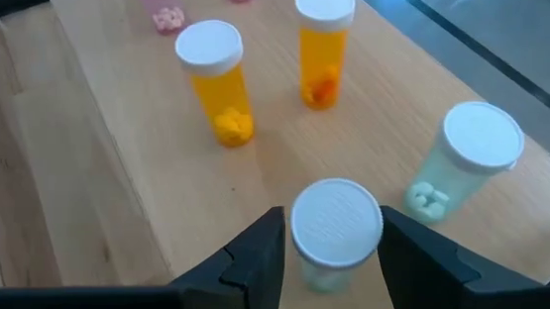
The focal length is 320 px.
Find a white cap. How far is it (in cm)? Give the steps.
Position in the image: (336, 219)
Opposite edges: (290, 223), (382, 223)
Size in pixels = 382 − 290 = 92 px
True size ≈ 2.6 cm
Depth = focal length × true size ÷ size in pixels = 320 × 2.6 ÷ 92 = 9.0 cm
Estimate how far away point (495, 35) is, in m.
1.674
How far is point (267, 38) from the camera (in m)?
0.222
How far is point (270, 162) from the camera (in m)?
0.173
